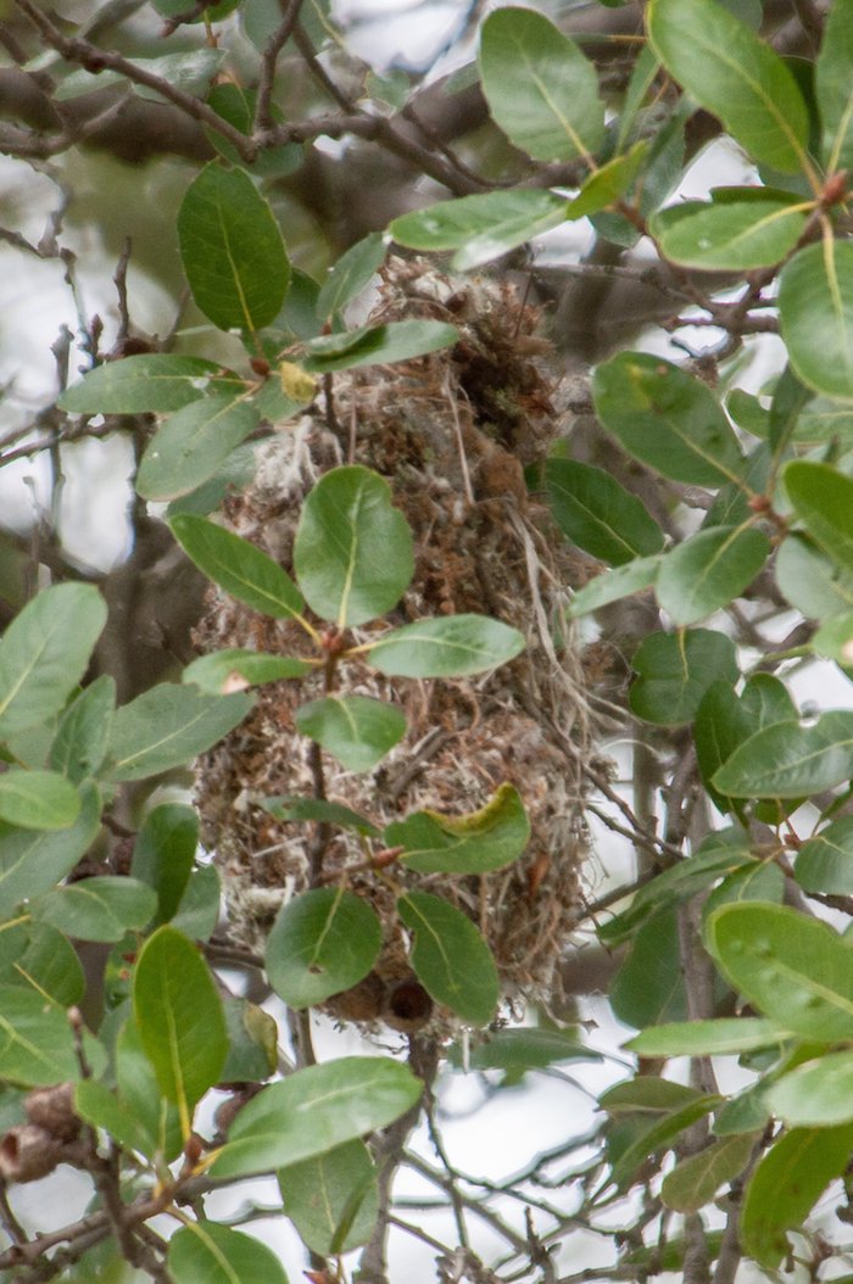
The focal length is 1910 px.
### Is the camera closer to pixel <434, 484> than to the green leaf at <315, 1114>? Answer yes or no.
No.

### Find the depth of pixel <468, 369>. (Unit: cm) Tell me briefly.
Relative to the camera, pixel <468, 369> sits at a depth of 68.4 centimetres.

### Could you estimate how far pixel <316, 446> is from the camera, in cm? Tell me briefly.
The distance from the camera to pixel <316, 446> is 63.9 centimetres.

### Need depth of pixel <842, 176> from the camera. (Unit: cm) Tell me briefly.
The z-distance from the camera to pixel <842, 176> is 46.9 centimetres.

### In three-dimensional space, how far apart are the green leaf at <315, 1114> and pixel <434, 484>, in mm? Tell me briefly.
Measured point to point, the green leaf at <315, 1114> and pixel <434, 484> are 253 millimetres apart.

